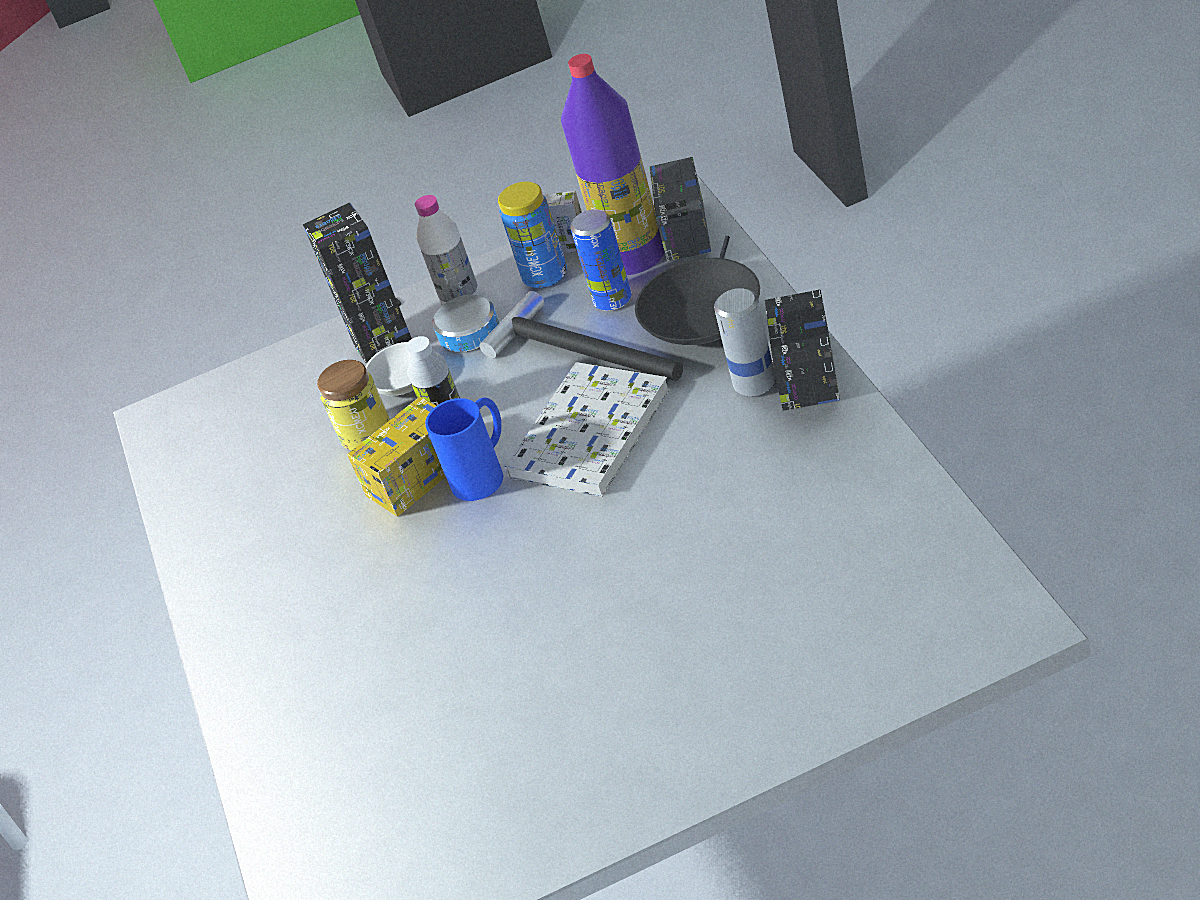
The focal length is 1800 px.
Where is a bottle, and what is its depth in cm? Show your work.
Pixel: (610, 164)
Edges: (576, 172), (640, 155)
Span in the image = sqrt((640 - 576)^2 + (172 - 155)^2) = 66 px
True span: about 8.5 cm
Depth = focal length * true span / span in the image = 1800 * 8.5 / 66 = 231.8 cm
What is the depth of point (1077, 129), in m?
3.760
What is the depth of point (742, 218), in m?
3.806
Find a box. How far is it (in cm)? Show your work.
Pixel: (398, 460)
Edges: (382, 427), (430, 488)
Span in the image = sqrt((430 - 382)^2 + (488 - 427)^2) = 78 px
True span: about 9.5 cm
Depth = focal length * true span / span in the image = 1800 * 9.5 / 78 = 219.2 cm
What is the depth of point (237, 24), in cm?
474.0
